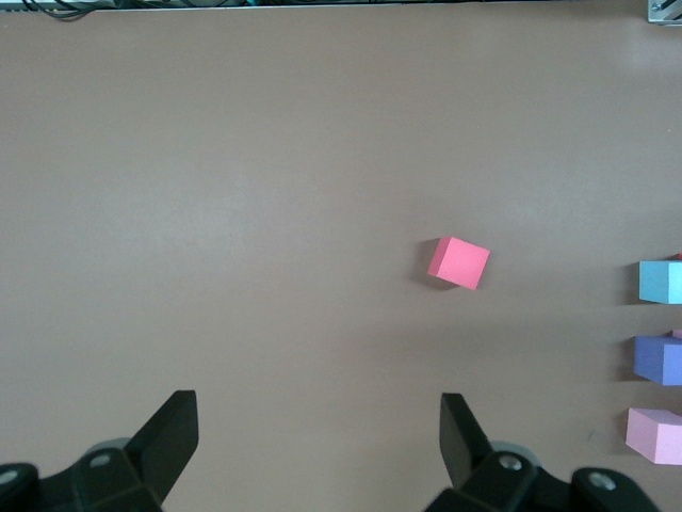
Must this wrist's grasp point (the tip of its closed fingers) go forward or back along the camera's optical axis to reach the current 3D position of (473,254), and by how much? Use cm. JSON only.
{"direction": "forward", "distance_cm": 42.1}

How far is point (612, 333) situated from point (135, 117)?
820mm

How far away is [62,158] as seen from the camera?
0.629 m

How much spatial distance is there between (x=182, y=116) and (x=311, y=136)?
200 millimetres

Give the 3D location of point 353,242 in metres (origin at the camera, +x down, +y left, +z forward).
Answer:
(-0.028, -0.014, 0.641)

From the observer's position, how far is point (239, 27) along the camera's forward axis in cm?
62.9

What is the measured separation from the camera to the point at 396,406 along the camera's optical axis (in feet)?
2.135

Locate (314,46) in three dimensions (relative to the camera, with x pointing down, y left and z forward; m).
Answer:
(-0.329, 0.045, 0.632)

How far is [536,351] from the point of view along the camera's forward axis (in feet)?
2.140

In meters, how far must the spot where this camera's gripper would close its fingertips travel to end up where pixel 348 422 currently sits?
0.524

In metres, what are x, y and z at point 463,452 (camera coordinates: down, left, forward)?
(0.056, -0.035, 0.120)

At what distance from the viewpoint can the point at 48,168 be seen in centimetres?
62.9

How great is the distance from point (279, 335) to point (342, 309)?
106 mm

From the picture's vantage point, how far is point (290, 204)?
63.8 centimetres

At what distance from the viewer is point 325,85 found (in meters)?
0.634

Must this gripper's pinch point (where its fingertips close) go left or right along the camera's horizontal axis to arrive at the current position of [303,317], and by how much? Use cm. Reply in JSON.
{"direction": "left", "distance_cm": 5.4}

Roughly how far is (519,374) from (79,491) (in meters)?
0.666

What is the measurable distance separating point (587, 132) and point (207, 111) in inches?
23.37

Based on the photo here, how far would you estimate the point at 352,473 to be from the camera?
2.143ft

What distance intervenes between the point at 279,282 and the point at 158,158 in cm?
26.6

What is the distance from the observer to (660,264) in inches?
24.09

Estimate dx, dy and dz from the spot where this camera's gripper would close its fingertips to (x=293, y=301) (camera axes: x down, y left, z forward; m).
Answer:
(0.001, 0.069, 0.478)
